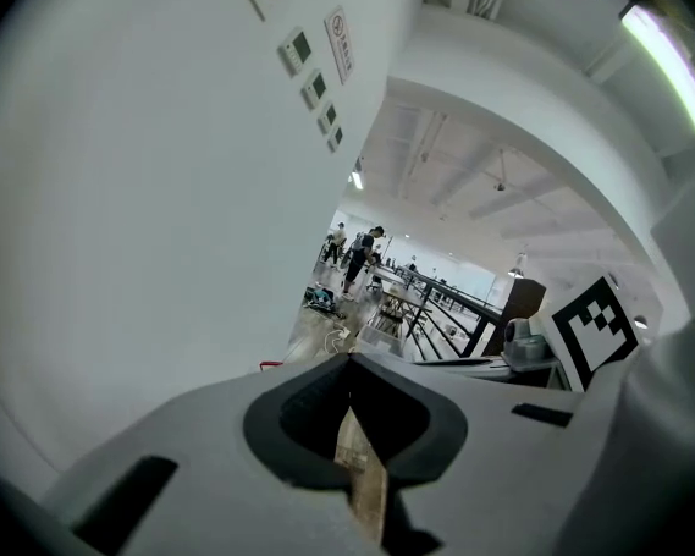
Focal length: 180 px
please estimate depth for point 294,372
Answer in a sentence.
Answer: The estimated depth of point 294,372 from the camera is 9 cm.
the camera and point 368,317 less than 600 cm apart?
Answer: yes
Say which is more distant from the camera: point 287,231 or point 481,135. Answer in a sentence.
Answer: Of the pair point 287,231 and point 481,135, the one farther out is point 481,135.
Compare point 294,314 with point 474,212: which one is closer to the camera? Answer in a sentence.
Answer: From the camera's viewpoint, the closer of point 294,314 and point 474,212 is point 294,314.
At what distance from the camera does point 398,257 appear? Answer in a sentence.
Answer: The camera sees point 398,257 at a depth of 440 cm.
